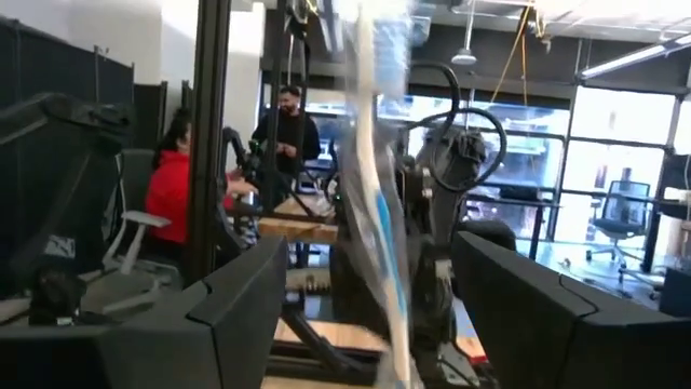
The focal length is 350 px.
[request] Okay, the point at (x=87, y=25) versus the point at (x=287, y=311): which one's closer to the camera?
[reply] The point at (x=287, y=311) is in front.
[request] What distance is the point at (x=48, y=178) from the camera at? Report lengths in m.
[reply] Somewhere near 2.41 metres.
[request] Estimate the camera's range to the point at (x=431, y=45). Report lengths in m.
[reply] 4.16 metres from the camera.
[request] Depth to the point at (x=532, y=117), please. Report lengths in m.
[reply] The camera is 4.32 metres from the point at (x=532, y=117).
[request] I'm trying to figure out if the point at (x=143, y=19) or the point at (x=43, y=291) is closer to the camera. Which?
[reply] Pretty sure it's the point at (x=43, y=291).
